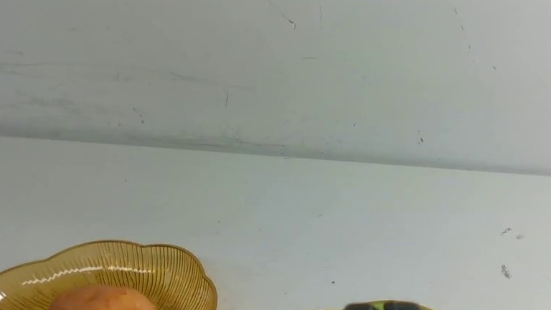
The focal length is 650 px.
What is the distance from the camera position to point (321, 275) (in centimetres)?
64.2

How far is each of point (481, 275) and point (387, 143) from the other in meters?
0.259

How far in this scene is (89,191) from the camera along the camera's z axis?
0.874 m

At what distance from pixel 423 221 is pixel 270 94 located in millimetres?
271

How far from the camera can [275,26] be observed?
0.792 metres

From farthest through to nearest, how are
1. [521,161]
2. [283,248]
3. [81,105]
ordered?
[81,105] > [521,161] > [283,248]

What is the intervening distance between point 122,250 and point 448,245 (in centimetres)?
32.7

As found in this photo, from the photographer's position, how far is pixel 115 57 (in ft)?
2.999

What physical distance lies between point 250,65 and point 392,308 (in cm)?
74.2

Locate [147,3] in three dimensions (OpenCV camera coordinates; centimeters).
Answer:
(-15.6, -18.7, 84.7)

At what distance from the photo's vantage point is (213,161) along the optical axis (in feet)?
2.959

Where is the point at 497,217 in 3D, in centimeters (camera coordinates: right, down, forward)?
(24.1, 6.8, 68.3)

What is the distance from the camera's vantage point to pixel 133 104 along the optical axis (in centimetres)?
95.1

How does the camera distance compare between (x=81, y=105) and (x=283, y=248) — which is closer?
(x=283, y=248)

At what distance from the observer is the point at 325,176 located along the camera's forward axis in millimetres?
821

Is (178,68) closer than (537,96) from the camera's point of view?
No

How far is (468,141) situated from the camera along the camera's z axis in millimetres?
771

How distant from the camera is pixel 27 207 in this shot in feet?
2.809

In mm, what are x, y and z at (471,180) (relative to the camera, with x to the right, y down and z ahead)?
(235, 30, 759)

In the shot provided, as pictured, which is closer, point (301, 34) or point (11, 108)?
point (301, 34)

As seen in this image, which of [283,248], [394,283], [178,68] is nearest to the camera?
[394,283]

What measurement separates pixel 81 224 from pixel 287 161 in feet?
0.855

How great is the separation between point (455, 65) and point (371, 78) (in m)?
0.105
